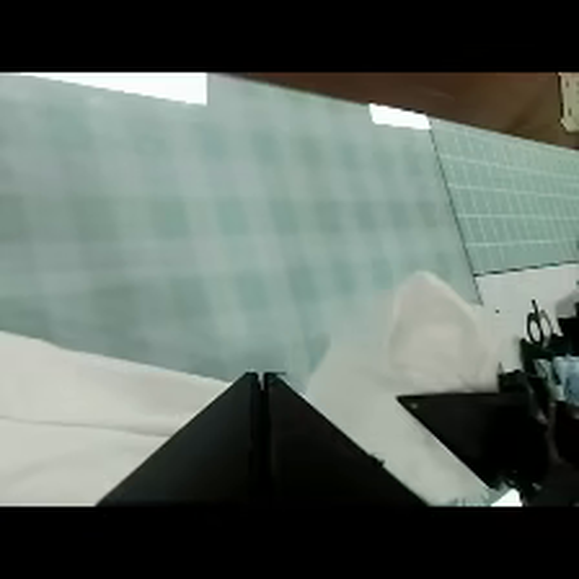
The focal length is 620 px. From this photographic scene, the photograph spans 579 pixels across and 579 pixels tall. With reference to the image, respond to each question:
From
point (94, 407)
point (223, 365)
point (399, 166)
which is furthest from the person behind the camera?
point (399, 166)

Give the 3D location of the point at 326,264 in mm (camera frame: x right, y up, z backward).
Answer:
(63, 39, -691)

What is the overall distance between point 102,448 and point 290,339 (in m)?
0.25

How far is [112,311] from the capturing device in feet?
1.62

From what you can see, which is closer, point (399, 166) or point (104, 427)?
point (104, 427)

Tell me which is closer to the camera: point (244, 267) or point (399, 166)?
point (244, 267)

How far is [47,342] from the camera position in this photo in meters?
0.45

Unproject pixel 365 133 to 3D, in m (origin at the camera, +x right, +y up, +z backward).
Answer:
(0.125, 0.218, -0.810)

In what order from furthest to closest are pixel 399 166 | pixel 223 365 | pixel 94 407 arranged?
pixel 399 166 > pixel 223 365 > pixel 94 407

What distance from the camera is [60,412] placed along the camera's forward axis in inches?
16.49

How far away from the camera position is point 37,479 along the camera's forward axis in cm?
40.0

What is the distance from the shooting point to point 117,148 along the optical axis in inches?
20.96

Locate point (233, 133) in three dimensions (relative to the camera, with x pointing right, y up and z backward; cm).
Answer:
(-3.7, 17.1, -63.7)

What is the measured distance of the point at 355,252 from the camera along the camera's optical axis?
0.73 meters

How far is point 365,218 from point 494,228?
1.013 ft

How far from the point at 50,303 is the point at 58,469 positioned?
0.12 metres

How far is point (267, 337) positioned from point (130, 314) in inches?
5.96

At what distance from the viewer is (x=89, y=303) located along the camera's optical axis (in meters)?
0.48

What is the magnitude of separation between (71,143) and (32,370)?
0.20 m

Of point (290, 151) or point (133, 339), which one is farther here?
point (290, 151)

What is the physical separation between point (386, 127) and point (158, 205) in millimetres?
422

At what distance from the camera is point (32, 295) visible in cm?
45.1

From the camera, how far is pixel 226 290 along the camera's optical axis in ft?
1.91
